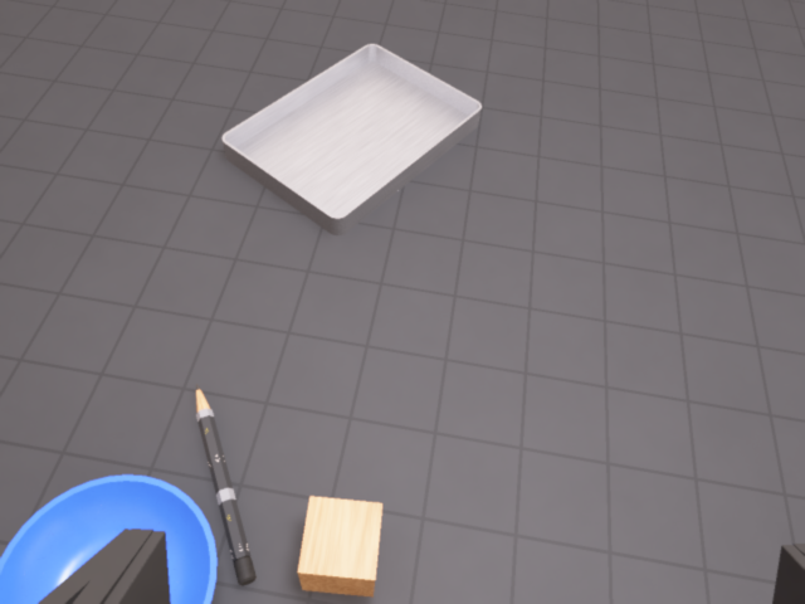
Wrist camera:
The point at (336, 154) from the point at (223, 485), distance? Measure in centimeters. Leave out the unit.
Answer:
26.8
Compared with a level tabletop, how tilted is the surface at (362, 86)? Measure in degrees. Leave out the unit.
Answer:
0
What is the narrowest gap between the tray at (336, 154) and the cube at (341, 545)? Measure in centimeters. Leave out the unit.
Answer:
19.8
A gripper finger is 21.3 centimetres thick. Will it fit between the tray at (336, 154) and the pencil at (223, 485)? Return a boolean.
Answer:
false
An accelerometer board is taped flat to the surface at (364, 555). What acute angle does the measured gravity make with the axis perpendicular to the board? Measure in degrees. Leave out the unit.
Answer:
0
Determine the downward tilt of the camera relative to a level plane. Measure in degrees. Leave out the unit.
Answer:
54
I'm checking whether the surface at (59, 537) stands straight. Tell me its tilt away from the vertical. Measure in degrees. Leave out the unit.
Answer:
42
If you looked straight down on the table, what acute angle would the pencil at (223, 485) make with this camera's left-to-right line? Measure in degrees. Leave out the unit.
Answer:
68
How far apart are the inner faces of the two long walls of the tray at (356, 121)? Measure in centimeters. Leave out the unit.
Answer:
11.8
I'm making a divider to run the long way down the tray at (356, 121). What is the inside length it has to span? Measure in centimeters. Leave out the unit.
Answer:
16.7
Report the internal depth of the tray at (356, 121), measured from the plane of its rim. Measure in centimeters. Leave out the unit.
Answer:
1.6
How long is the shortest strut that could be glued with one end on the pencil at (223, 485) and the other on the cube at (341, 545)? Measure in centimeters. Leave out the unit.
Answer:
2.3
